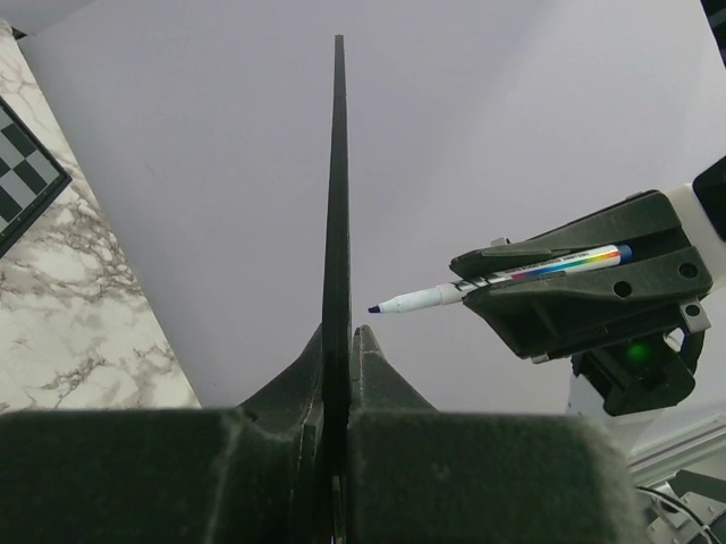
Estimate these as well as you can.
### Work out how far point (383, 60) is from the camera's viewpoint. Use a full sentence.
In this image, the depth of point (383, 60) is roughly 67.9 cm.

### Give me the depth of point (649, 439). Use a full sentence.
Along the camera's viewing axis, point (649, 439) is 73.1 cm out.

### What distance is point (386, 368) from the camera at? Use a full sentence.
The z-distance from the camera to point (386, 368) is 10.3 cm.

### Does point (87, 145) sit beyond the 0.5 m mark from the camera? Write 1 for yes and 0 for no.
1

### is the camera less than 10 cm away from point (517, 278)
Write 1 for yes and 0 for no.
0

